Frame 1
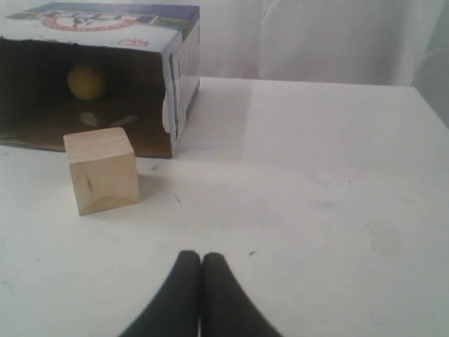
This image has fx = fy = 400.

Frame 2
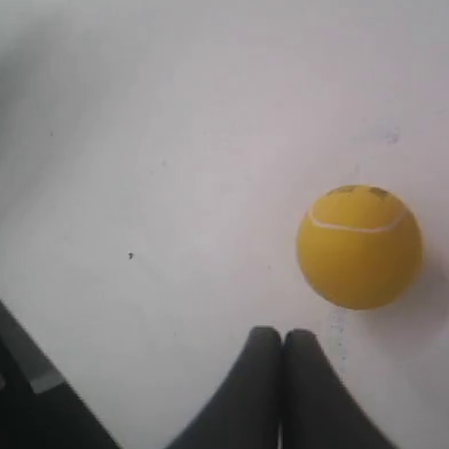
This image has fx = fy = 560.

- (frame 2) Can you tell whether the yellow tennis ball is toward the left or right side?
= right
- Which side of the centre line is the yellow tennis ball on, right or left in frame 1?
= left
